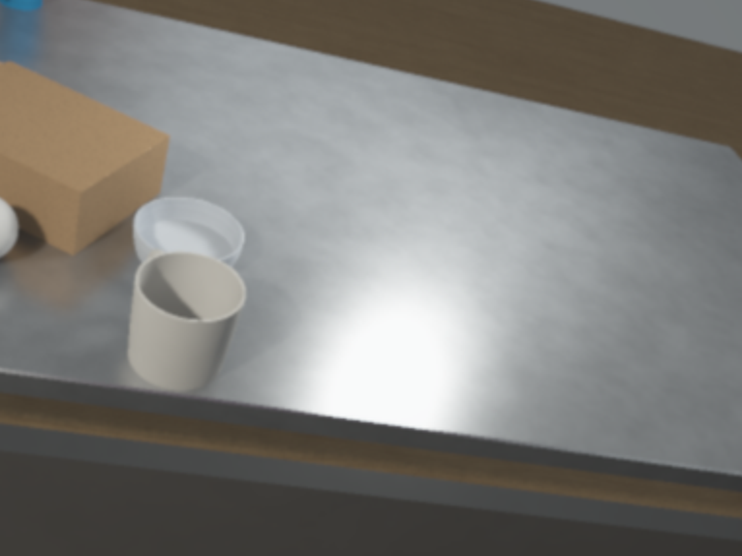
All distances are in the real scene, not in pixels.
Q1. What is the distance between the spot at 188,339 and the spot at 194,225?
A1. approximately 10.7 inches

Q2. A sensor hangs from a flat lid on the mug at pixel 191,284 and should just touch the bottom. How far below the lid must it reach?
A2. approximately 3.4 inches

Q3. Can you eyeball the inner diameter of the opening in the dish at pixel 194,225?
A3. approximately 4.6 inches

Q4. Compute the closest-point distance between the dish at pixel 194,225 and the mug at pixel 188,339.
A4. approximately 1.5 inches

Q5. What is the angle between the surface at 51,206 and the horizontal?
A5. approximately 90°

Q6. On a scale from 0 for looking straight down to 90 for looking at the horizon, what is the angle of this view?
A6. approximately 55°

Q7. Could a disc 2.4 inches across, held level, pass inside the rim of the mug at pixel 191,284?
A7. yes

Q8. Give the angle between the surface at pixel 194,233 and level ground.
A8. approximately 1°

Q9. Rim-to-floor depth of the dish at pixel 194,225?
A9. approximately 1.1 inches

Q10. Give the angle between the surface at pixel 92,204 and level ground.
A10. approximately 90°

